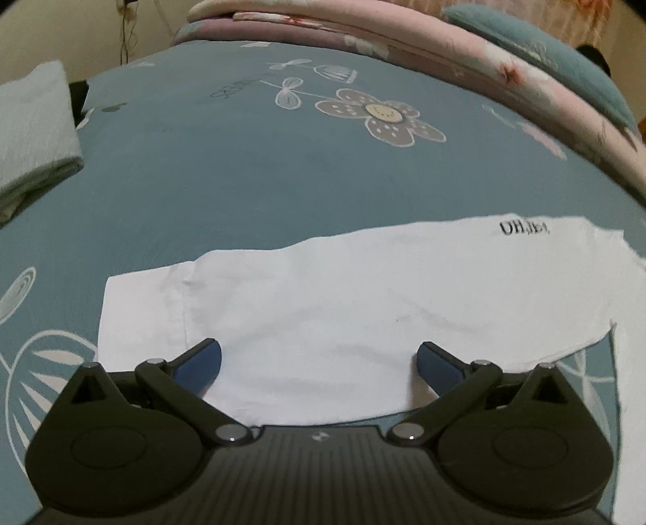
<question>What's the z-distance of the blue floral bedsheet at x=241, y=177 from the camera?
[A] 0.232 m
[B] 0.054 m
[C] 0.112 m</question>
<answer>A</answer>
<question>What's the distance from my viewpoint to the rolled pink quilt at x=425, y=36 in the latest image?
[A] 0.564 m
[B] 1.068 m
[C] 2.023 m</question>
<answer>A</answer>
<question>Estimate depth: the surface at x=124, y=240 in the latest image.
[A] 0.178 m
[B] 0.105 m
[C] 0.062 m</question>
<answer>A</answer>
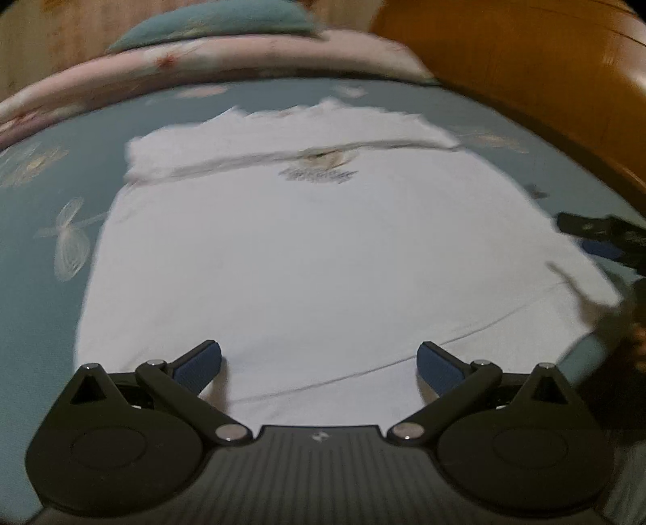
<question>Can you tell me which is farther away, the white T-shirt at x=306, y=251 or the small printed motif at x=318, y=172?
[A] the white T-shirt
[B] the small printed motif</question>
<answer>B</answer>
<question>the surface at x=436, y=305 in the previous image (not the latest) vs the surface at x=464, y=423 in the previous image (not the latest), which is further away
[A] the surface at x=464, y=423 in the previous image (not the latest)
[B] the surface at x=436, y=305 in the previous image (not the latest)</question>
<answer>B</answer>
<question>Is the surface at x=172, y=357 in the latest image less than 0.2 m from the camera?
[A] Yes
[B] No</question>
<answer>A</answer>
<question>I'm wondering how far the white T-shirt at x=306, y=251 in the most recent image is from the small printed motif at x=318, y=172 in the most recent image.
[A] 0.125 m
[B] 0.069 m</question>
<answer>A</answer>
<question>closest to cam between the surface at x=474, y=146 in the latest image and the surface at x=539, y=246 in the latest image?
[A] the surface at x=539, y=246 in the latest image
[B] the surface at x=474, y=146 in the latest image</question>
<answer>A</answer>
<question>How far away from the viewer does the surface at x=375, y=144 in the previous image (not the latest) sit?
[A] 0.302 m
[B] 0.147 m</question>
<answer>A</answer>
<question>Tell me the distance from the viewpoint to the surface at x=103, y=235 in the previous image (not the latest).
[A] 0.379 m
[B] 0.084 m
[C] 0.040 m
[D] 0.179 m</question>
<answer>D</answer>
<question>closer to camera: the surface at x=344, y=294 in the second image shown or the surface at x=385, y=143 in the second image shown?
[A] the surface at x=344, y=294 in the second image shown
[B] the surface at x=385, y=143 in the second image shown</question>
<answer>A</answer>
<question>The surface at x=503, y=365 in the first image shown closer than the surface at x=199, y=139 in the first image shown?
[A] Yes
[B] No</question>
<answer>A</answer>
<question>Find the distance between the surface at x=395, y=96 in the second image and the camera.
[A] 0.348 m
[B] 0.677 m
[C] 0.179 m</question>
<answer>B</answer>
